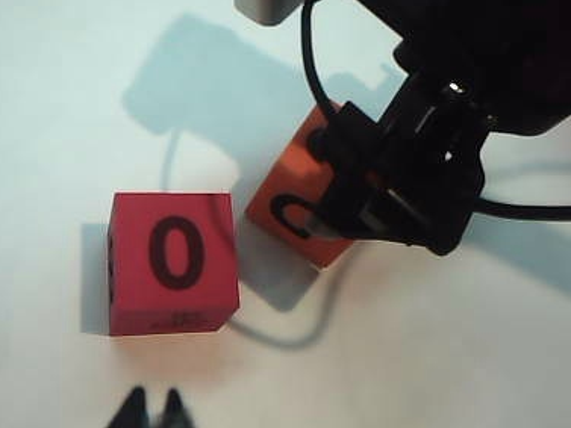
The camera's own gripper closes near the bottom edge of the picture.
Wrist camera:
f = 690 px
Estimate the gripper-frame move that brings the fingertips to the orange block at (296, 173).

right by 41 mm, down by 80 mm, forward by 194 mm

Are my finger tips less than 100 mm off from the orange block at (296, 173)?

no

